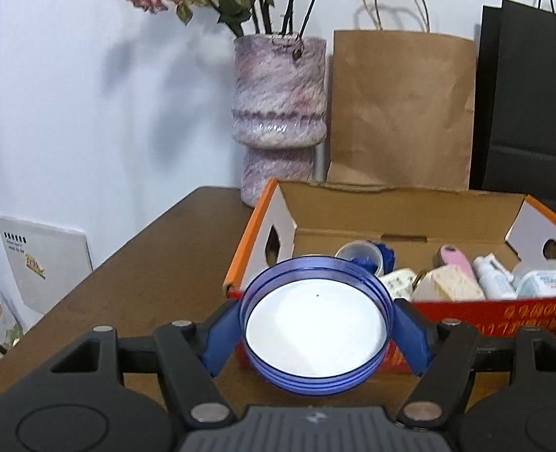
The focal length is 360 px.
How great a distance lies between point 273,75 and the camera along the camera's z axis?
0.426 metres

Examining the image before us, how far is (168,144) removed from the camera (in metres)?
0.649

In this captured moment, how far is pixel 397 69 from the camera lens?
1.469 ft

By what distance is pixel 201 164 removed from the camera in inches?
25.49

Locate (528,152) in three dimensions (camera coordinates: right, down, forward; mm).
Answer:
(327, -97, 389)

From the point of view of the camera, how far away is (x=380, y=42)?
1.461 feet

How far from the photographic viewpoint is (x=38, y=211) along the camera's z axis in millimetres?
824

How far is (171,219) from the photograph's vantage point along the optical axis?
49.5 centimetres

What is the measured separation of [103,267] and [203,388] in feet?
1.162

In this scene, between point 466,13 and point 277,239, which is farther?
point 466,13

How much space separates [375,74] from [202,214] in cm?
31.4

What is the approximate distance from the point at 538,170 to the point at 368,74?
10.76 inches

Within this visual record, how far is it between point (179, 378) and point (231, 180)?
58.6cm

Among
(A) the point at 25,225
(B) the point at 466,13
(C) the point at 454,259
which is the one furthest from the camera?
(A) the point at 25,225

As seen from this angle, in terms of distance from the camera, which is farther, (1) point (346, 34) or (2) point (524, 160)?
(1) point (346, 34)

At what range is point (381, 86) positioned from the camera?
0.463 m

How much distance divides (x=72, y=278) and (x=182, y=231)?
0.610m

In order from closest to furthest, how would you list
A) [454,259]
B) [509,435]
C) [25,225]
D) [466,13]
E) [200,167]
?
[509,435] → [454,259] → [466,13] → [200,167] → [25,225]

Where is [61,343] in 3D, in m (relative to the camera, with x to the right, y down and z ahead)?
(-0.188, 0.100, 0.261)

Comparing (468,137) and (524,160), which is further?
(468,137)

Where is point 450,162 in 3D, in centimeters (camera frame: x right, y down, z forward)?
(23.7, -8.8, 45.7)

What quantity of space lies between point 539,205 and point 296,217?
1.001 ft

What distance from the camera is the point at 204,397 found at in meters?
0.067
